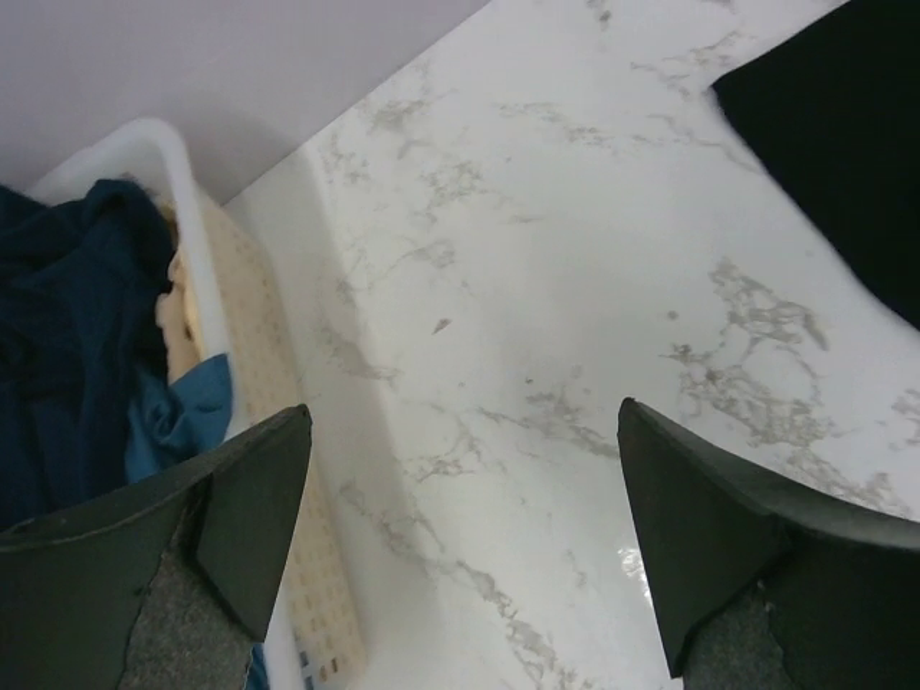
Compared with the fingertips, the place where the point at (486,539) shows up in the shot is lower.
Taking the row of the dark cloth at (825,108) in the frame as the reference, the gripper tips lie below it.
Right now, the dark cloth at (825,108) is 24.6cm from the gripper tips.
